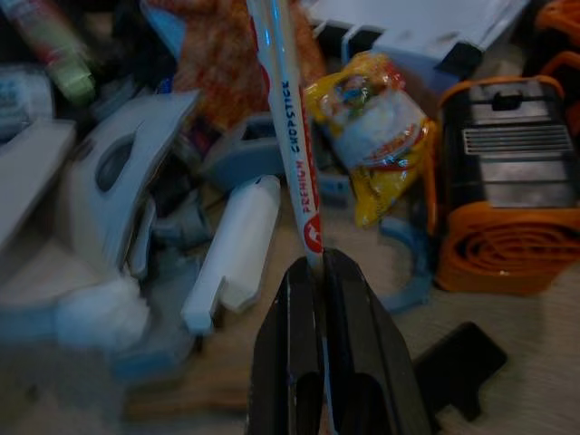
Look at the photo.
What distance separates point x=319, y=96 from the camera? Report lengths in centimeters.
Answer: Looks like 21.6cm.
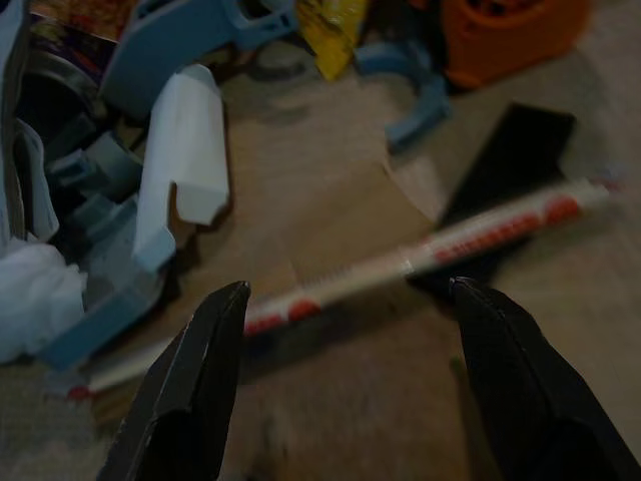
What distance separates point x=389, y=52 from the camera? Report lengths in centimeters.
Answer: Looks like 19.2cm.
